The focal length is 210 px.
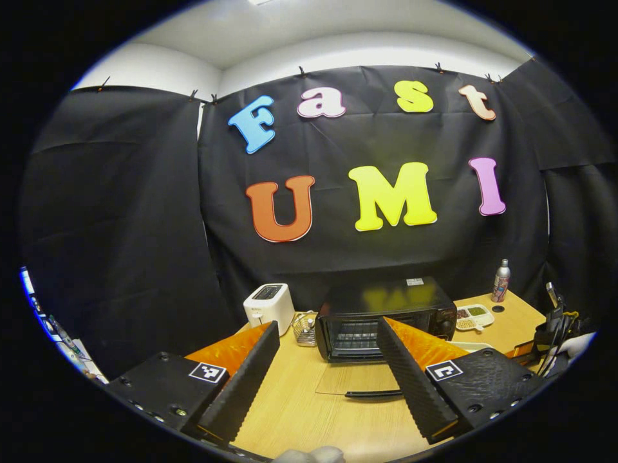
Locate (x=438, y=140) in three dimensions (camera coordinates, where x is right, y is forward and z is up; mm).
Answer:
(527, 658, 443)

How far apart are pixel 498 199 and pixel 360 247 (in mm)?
673

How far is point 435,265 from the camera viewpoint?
0.679 m

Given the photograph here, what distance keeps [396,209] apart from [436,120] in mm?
518

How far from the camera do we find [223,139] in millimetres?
868

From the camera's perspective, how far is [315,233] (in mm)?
800

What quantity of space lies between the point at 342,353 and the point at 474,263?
0.663 meters

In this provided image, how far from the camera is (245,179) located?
865 mm

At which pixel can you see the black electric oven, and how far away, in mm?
(382,310), 386 mm

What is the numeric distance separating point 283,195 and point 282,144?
0.264m

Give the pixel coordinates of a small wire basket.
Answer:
[304,326]

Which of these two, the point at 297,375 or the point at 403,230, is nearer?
the point at 297,375

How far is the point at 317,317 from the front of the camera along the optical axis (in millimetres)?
422

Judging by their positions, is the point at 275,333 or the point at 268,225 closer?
the point at 275,333

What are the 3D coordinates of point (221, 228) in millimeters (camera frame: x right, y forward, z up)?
(-392, 857, 16)

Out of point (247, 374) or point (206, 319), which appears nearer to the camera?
point (247, 374)

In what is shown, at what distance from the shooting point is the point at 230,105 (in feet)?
2.796

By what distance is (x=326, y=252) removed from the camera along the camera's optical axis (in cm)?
78.8

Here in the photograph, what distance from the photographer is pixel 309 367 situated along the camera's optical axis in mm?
424

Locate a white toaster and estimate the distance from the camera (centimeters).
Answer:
(269, 307), 56.8 centimeters
